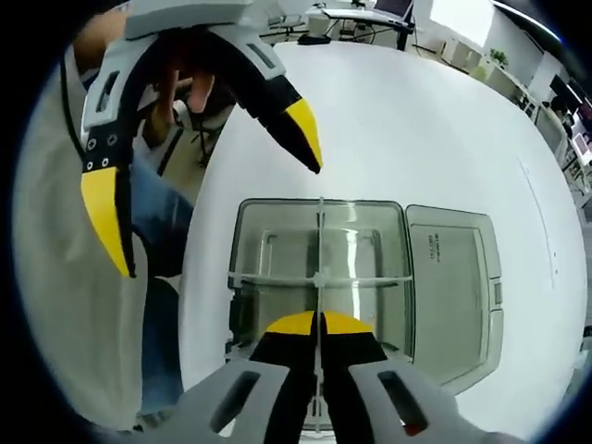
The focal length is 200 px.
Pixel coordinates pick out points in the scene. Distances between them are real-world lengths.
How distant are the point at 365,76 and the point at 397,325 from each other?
402mm

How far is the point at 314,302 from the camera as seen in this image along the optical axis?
0.150m

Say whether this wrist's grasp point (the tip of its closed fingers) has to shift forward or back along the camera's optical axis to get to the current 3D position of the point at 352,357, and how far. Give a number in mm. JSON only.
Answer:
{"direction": "back", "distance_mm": 67}

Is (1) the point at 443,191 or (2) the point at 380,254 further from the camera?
(1) the point at 443,191

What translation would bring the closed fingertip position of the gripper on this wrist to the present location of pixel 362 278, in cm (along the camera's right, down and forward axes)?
(2.8, -1.4, 1.5)

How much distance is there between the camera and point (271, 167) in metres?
0.201

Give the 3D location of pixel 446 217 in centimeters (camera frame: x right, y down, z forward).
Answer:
(11.9, -0.7, 14.2)

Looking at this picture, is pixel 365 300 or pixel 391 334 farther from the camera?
pixel 365 300

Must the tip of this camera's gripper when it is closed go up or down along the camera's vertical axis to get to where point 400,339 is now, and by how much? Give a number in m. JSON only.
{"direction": "down", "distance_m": 0.024}

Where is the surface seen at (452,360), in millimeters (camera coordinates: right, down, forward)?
(127, 121, 107)

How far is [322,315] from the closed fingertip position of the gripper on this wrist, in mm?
20

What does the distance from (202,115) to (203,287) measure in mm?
955

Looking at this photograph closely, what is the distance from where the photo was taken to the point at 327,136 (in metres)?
0.217

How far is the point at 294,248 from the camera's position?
0.547 ft

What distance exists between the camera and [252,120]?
23.6cm

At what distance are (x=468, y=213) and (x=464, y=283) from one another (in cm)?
6.6

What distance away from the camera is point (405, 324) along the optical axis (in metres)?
0.108

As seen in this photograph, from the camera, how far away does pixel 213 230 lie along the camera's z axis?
17.5 cm

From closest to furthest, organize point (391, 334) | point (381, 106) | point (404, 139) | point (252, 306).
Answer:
1. point (391, 334)
2. point (252, 306)
3. point (404, 139)
4. point (381, 106)

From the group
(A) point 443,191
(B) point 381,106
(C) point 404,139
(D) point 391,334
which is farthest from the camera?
(B) point 381,106

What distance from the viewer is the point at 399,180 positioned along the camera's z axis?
0.190 metres

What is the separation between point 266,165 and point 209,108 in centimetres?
85.0

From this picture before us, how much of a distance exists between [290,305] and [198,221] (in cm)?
12.6

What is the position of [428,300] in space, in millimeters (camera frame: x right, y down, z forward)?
(96, 61, 130)

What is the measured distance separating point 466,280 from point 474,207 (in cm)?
10.0

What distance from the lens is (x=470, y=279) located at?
13.5 centimetres
